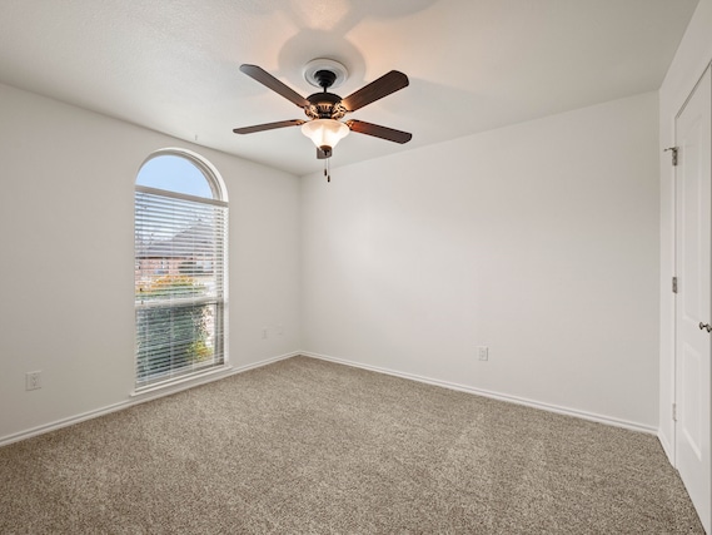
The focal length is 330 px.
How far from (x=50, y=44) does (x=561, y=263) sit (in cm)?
366

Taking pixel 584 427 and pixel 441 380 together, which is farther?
pixel 441 380

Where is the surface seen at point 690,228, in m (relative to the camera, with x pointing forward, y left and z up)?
(1.74, -1.73, 0.20)

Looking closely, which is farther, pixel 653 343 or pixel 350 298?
pixel 350 298

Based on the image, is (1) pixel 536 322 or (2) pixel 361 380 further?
(2) pixel 361 380

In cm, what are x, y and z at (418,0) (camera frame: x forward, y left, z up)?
(152, -29, 122)

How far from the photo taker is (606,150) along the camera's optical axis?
2.51 metres

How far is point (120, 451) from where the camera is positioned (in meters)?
2.12

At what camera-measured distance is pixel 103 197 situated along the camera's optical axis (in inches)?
105

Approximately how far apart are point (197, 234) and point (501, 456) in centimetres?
325

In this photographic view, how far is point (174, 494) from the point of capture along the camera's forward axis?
1730mm

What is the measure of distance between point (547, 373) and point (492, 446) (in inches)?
36.9

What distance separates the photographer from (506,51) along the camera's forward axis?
1.90m

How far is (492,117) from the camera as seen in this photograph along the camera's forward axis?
2736mm

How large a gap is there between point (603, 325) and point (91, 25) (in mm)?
3736

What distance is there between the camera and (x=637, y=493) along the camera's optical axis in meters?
1.75

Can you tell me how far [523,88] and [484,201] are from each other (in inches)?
38.7

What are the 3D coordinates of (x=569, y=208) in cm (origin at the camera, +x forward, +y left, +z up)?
(266, -170, 47)

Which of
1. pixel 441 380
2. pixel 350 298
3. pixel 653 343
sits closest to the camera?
pixel 653 343

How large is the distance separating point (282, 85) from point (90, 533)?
88.7 inches

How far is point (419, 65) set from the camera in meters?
2.02

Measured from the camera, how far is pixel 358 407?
2807mm

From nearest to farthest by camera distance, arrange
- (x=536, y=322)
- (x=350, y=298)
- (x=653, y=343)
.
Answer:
(x=653, y=343) → (x=536, y=322) → (x=350, y=298)
